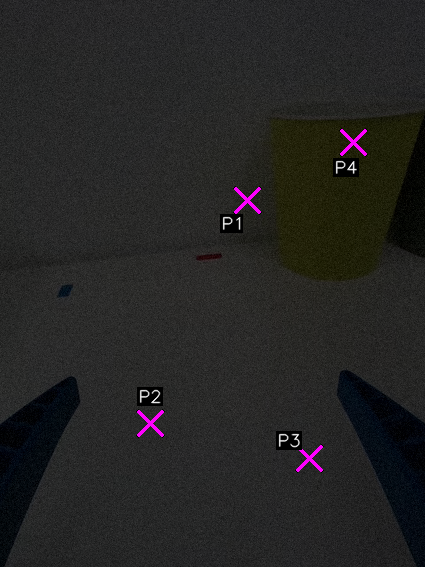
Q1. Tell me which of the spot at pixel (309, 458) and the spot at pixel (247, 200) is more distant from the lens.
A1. The spot at pixel (247, 200) is further away.

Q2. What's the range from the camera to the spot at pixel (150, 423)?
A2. Roughly 0.329 m from the viewpoint.

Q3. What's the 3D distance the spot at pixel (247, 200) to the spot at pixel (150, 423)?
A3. Around 0.428 m, point to point.

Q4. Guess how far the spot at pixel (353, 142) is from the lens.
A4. Its depth is about 0.403 m.

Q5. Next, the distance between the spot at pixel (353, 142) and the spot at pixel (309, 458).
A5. That's roughly 0.342 m.

